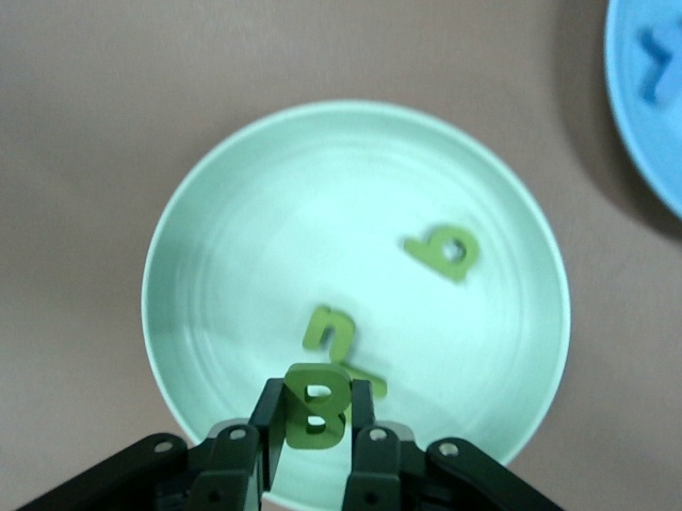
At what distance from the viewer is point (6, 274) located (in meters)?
0.238

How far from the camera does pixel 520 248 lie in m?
0.184

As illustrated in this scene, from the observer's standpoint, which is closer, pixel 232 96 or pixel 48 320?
pixel 232 96

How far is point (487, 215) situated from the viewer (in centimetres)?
18.8

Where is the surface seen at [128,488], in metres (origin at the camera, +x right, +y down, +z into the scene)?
(-0.050, 0.053, 0.094)

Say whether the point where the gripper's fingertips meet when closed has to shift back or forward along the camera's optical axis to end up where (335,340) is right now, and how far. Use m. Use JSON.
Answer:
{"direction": "forward", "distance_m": 0.042}

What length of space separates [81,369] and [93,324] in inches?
1.19

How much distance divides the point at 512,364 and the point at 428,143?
111 millimetres

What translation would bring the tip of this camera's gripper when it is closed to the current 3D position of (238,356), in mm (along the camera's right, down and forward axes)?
(-46, -11, 56)

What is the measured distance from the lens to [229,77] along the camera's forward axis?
0.679 feet

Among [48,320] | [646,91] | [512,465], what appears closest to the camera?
[646,91]

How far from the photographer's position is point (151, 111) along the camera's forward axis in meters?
0.214

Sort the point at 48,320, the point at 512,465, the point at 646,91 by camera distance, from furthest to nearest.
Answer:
1. the point at 48,320
2. the point at 512,465
3. the point at 646,91

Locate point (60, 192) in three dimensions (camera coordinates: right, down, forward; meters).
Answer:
(-0.158, -0.038, 0.227)

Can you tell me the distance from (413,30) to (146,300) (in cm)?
18.1

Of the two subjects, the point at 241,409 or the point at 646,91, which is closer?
the point at 646,91

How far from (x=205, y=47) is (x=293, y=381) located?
170mm

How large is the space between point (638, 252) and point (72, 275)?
0.297 m

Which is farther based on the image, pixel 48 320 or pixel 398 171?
pixel 48 320

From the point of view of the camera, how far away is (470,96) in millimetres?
194

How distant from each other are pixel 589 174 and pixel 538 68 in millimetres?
54

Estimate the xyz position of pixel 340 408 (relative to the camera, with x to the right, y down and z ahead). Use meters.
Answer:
(-0.001, 0.053, 0.147)

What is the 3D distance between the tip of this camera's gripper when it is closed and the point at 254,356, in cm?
6.8

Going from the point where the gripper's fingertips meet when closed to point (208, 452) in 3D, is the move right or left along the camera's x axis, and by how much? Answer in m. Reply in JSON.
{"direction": "left", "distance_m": 0.028}

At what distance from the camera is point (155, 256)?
0.195 m

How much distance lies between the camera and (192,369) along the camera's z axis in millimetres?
215

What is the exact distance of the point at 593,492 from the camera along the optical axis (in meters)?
0.214
